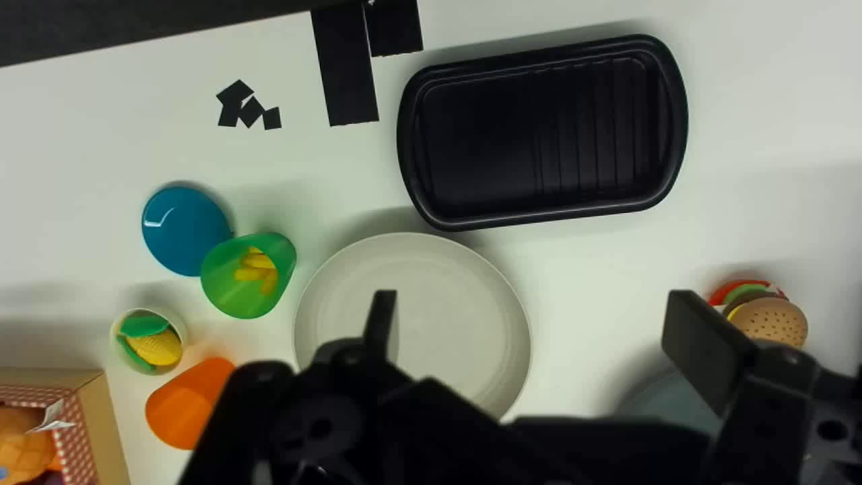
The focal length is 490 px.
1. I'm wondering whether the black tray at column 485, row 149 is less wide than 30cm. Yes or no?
yes
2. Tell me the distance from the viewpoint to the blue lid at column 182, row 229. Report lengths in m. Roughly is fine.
It's roughly 0.53m from the lens.
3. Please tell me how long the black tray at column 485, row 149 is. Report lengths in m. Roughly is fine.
I'd put the black tray at column 485, row 149 at 0.26m.
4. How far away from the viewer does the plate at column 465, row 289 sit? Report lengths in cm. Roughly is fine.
That's 51cm.
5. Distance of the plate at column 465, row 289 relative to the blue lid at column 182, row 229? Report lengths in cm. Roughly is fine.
Around 31cm, point to point.
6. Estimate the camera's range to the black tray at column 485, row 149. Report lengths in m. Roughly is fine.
It's 0.47m away.
